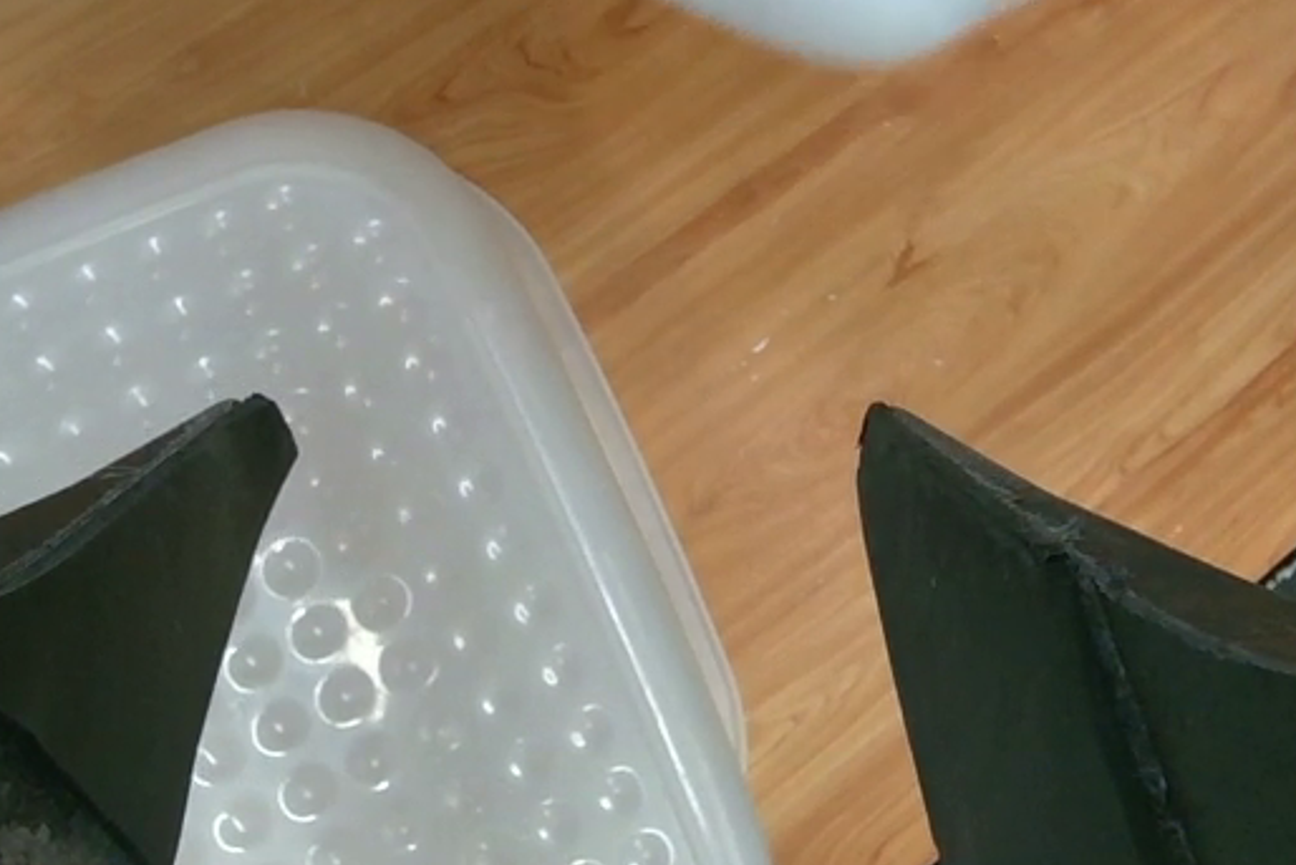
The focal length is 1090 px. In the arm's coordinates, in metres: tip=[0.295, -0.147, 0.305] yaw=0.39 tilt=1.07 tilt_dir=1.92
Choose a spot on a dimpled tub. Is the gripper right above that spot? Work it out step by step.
Dimpled tub: pixel (424, 490)
Where the gripper would land: (510, 458)
Error right in the image ≈ -0.023 m
Error up in the image ≈ -0.009 m
Image right, in the arm's axes = (cos(yaw), sin(yaw)) = (cos(0.39), sin(0.39)) = (0.925, 0.380)
Image up, in the arm's axes = (-sin(yaw), cos(yaw)) = (-0.380, 0.925)
Move = error right * image right + error up * image up = -0.023 * (0.925, 0.380) + (-0.009) * (-0.380, 0.925) = (-0.018, -0.017) m
Target = tip + move = (0.295, -0.147) + (-0.018, -0.017) = (0.277, -0.164) m
Length of the move = sqrt((-0.018)^2 + (-0.017)^2) = 0.025 m
Lined up (within 0.02 m)? 0.025 >= 0.02, so no
